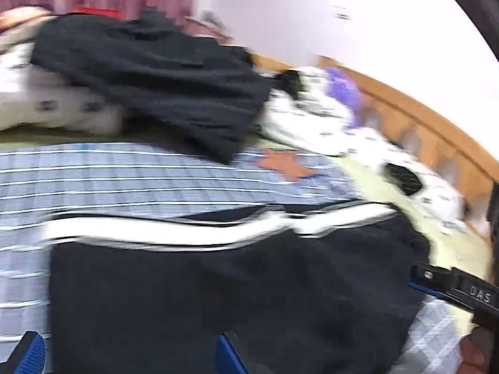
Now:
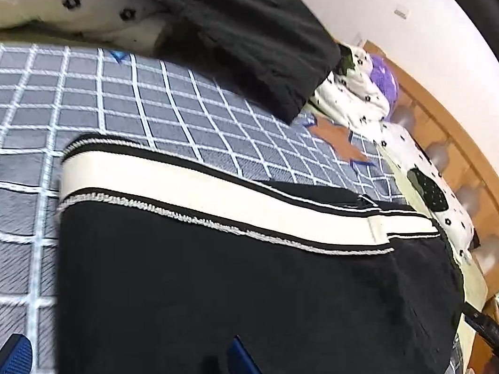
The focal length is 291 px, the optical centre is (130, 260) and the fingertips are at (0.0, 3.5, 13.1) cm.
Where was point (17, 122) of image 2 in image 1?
[15, 208]
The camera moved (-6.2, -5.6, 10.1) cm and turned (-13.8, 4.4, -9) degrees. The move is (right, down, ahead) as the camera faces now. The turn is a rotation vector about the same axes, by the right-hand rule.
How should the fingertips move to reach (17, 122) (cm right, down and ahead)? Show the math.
In image 1: (15, 208)
Lens distortion: too large to triangulate
Estimated depth ≈ 21.8 cm
Right of the camera ≈ -9.8 cm
Down from the camera ≈ -12.0 cm
Offset = (right, down, depth) - fingertips = (-9.8, -12.0, 21.8) - (0.0, 3.5, 13.1) = (-9.8, -15.5, 8.7) cm
Would the fingertips close on that exact spot? no
